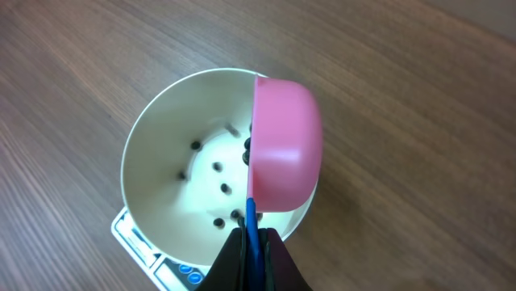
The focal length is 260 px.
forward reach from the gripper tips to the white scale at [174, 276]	120 millimetres
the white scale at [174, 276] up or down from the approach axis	down
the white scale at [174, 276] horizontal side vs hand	left
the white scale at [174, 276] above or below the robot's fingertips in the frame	below
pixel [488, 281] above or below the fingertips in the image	below
